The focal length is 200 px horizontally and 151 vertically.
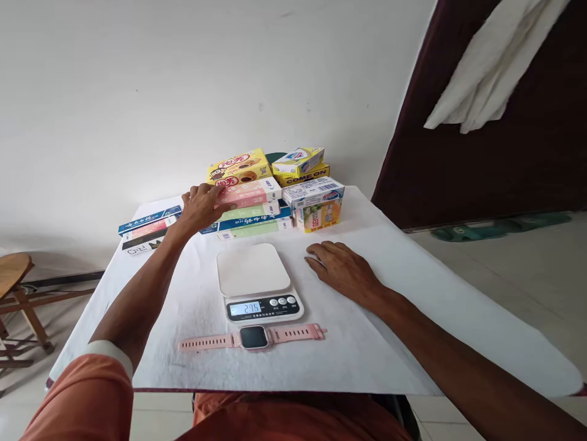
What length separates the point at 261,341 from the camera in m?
0.31

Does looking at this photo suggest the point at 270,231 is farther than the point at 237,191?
Yes

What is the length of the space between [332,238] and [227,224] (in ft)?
0.78

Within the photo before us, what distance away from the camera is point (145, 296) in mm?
226

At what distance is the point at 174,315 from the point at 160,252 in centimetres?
19.5

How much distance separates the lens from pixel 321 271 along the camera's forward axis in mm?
409

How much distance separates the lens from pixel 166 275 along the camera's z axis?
0.26 meters

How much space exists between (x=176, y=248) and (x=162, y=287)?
80 mm

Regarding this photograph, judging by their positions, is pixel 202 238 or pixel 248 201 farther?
pixel 202 238

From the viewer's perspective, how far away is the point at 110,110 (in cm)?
47.3

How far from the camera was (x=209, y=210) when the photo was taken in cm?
33.1

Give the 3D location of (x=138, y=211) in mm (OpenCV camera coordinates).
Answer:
(-588, -50, 628)

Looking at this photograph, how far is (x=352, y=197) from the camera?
0.59m

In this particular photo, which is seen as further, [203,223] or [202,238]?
[202,238]

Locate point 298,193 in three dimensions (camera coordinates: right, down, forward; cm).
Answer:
(0.8, -7.0, 41.9)

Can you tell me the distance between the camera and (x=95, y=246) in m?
0.89

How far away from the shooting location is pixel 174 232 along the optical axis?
0.28m

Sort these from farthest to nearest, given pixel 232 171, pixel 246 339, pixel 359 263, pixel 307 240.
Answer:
pixel 307 240
pixel 232 171
pixel 359 263
pixel 246 339

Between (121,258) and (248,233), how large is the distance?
0.38m

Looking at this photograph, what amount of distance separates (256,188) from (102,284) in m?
0.52

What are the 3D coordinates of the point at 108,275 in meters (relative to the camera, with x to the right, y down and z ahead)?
(-0.484, 0.207, 0.400)

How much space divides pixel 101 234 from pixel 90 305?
0.83 m

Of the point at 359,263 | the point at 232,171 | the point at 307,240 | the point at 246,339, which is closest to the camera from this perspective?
the point at 246,339
